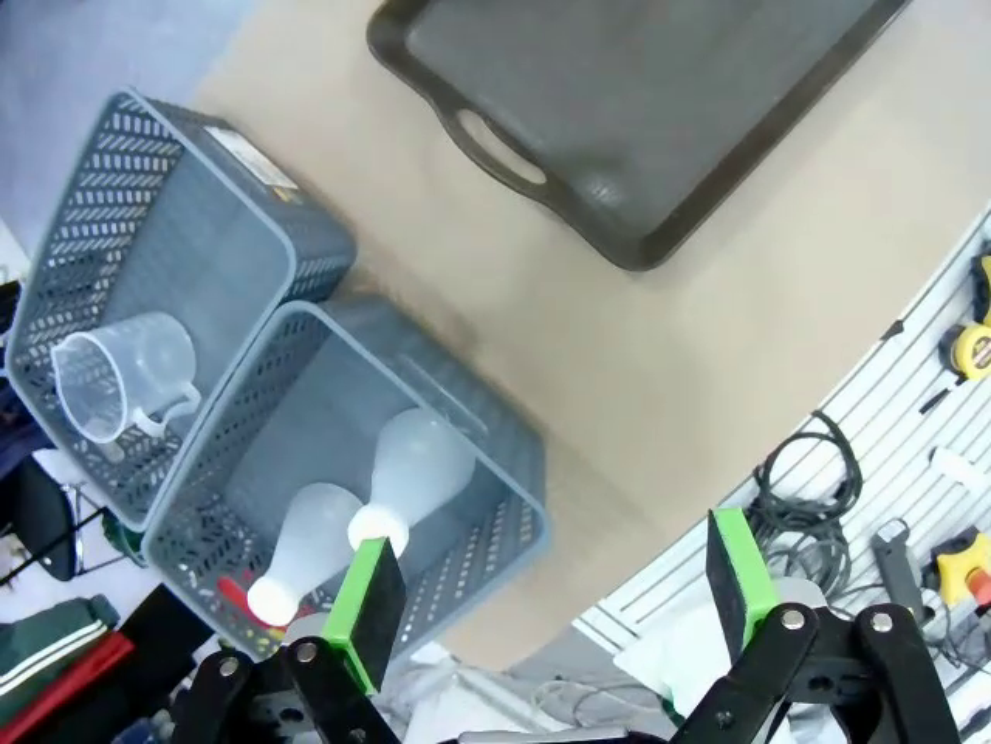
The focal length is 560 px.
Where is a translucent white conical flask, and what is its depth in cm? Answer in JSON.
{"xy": [425, 464], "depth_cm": 40.8}
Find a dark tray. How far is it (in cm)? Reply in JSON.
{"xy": [644, 104], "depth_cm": 37.3}
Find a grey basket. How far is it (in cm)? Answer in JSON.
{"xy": [166, 223], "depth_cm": 45.1}
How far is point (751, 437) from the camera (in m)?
0.439
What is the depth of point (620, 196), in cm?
39.7
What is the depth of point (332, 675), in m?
0.094
